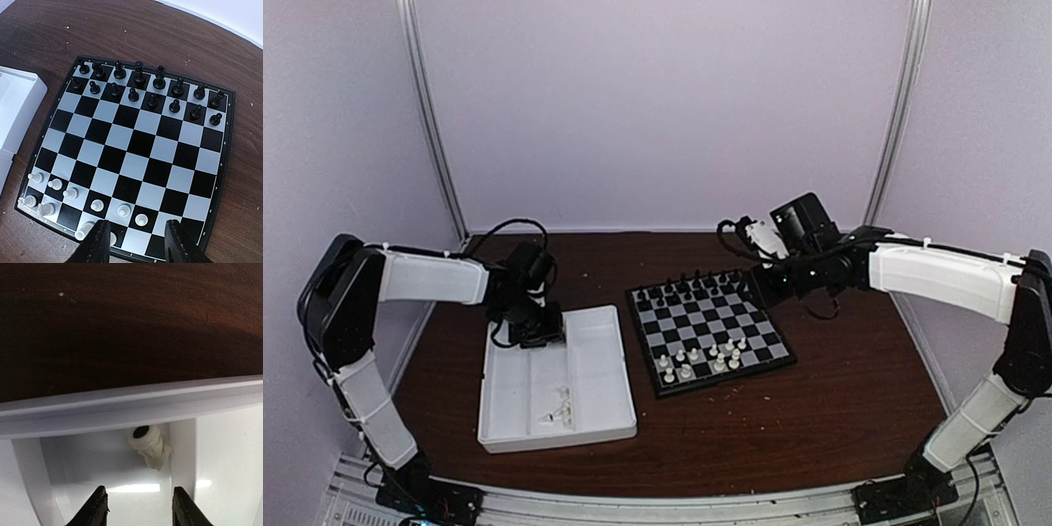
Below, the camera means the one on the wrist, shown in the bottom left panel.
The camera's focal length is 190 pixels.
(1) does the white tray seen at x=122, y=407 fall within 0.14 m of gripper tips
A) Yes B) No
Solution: A
